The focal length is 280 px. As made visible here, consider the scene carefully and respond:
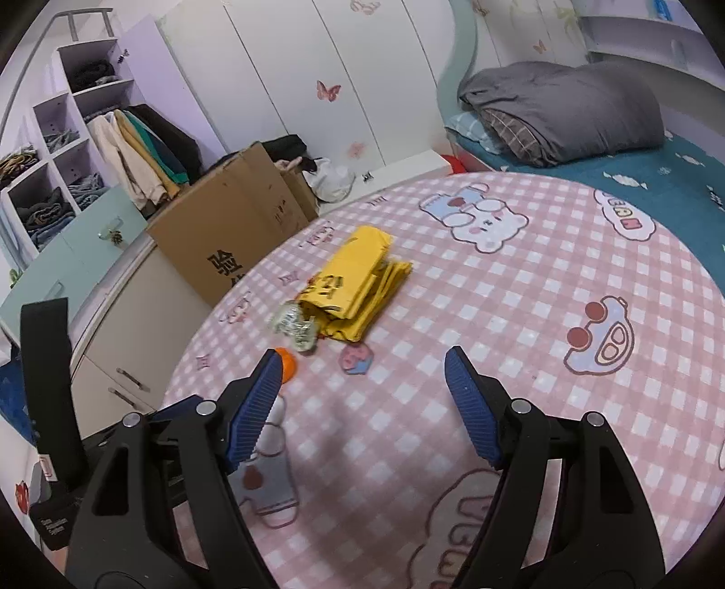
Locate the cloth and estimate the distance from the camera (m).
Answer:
(521, 290), 0.179 m

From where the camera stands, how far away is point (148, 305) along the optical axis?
73.5cm

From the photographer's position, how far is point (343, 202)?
4.039ft

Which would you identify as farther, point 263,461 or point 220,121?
point 220,121

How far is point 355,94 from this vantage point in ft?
3.775

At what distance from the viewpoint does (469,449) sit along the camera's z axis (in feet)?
0.398

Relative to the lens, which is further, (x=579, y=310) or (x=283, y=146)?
(x=283, y=146)

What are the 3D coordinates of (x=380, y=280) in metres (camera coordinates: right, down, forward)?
(0.013, 0.001, 0.215)

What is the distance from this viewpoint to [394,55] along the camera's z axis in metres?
1.021

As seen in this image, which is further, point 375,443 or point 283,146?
point 283,146

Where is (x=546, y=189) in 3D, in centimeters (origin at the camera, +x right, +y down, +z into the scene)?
(19.9, -9.8, 24.6)

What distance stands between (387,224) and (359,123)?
1.181 m

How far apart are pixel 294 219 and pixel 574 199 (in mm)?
943

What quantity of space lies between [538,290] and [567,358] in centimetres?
5.8

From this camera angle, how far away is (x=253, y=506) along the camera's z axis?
0.431 feet

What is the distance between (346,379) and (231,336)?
0.165 m

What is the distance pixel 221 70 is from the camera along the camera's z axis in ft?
3.206

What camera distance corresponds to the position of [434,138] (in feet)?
4.306
